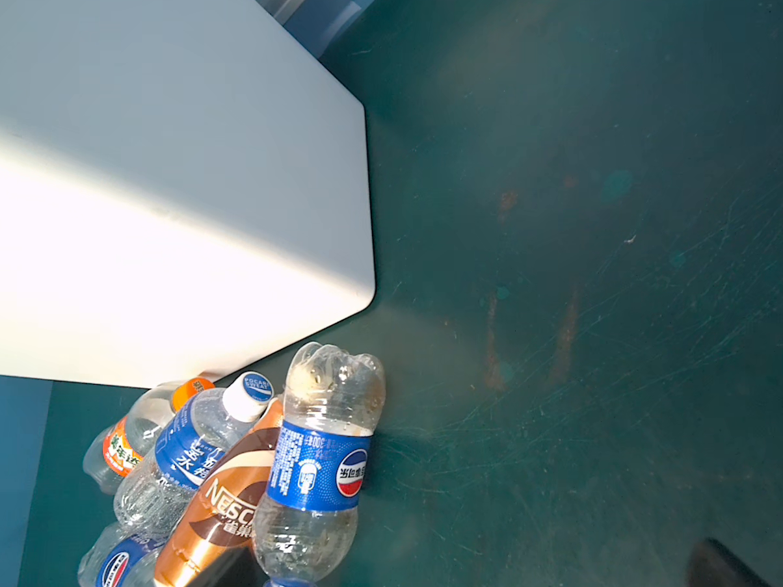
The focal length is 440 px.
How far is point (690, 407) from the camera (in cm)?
19.8
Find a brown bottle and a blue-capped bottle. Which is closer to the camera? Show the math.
Brown bottle: pixel (217, 523), depth ≈ 28.9 cm
Blue-capped bottle: pixel (334, 385), depth ≈ 25.6 cm
Depths: 25.6 < 28.9
Closer: blue-capped bottle
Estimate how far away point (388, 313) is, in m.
0.32
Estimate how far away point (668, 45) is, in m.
0.25
